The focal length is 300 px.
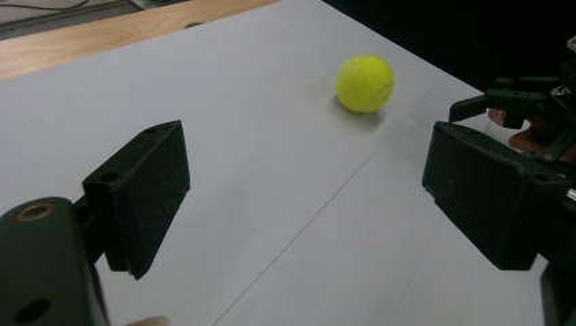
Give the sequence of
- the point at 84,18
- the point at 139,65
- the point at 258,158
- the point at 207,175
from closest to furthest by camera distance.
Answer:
the point at 207,175, the point at 258,158, the point at 139,65, the point at 84,18

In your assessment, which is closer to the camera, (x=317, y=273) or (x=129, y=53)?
(x=317, y=273)

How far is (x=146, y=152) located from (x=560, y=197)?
0.10 m

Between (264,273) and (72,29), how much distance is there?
0.41 m

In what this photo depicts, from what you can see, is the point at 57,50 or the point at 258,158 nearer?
the point at 258,158

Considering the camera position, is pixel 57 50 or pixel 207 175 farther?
pixel 57 50

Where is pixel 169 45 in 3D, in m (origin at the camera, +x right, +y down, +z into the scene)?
(-0.151, -0.149, 0.372)

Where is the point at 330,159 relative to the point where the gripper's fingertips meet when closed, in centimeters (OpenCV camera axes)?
(4.0, 0.1, 19.9)

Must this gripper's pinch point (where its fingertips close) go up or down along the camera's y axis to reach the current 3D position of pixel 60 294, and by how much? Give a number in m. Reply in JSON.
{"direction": "down", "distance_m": 0.025}

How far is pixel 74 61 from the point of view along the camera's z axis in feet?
1.04

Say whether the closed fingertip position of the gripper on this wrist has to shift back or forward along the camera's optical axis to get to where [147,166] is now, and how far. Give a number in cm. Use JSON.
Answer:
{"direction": "back", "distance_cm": 3.2}

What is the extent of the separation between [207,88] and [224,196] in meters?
0.14

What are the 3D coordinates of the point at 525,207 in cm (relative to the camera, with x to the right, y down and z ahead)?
(5.2, 1.0, 6.4)

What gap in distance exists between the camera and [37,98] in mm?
274

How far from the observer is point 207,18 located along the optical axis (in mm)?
482

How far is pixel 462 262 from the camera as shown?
0.26m

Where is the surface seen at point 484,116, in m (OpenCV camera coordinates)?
(0.291, -0.070, 0.434)

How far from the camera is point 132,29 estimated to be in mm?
416

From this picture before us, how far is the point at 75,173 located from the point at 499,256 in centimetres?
27.7

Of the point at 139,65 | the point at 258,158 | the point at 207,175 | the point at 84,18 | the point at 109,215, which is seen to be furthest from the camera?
the point at 84,18

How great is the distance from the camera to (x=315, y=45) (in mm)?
459

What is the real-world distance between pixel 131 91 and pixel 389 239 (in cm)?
29.4

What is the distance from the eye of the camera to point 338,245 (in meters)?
0.25

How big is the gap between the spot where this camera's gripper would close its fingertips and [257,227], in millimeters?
146

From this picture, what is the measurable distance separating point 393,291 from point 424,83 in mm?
348

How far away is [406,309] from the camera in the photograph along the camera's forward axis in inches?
8.85

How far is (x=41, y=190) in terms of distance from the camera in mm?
220
